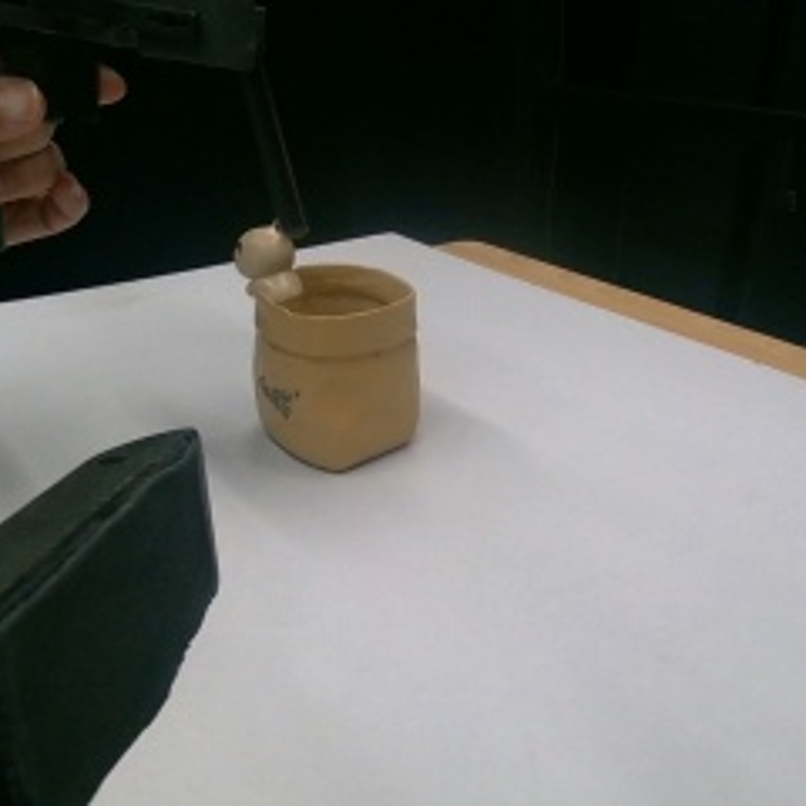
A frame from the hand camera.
Could you tell me the width of the cup seen at (334, 347)? -> The physical width of the cup seen at (334, 347) comes out to 3 in.
